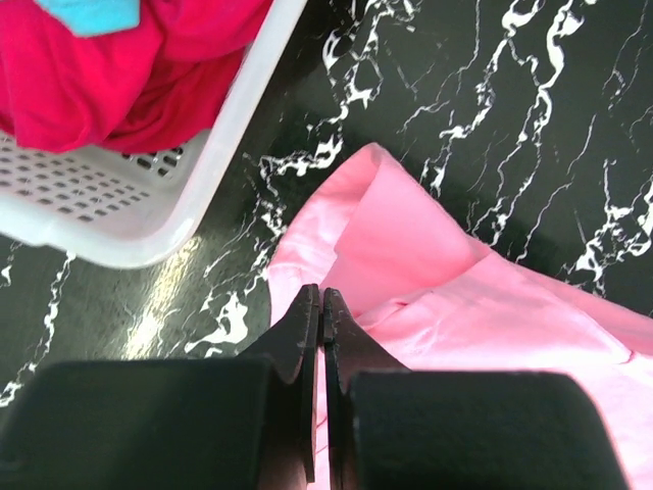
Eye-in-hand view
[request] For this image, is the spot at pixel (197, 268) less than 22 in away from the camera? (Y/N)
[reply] Y.
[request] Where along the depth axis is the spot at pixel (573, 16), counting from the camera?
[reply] Looks like 12.6 in.
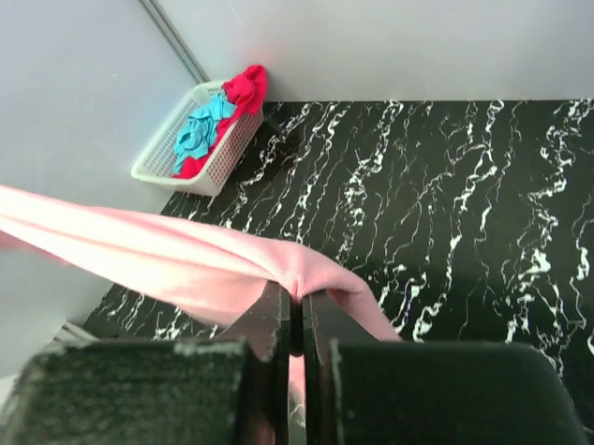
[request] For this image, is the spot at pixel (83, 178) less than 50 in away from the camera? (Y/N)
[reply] Y.
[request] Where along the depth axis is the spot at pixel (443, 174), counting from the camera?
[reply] Looks like 27.3 in.
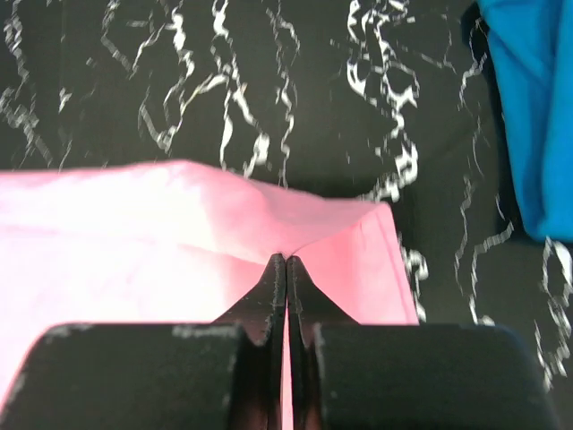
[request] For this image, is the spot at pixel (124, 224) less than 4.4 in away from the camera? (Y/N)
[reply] N.
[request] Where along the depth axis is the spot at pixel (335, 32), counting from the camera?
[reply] Looks like 10.5 in.
